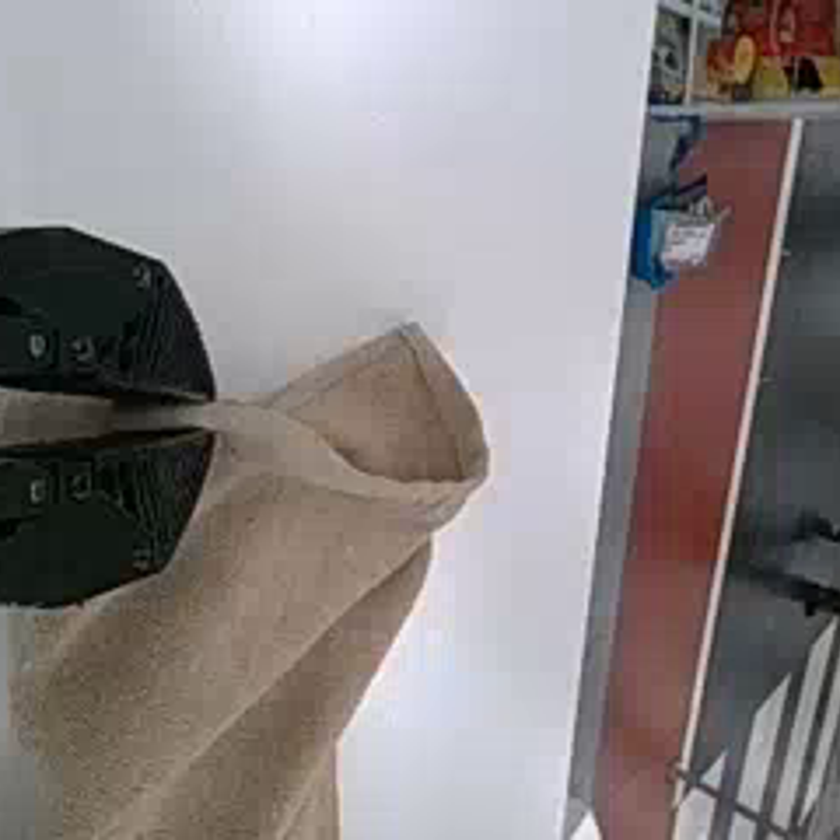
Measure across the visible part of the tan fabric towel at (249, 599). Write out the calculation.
True size ≈ 17.9 cm
Edges: (20, 631), (422, 576)
Apparent size = √((422 - 20)² + (631 - 576)²) = 406 px
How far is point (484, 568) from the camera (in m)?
0.483
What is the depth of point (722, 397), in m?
2.799
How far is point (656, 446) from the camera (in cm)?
249.0
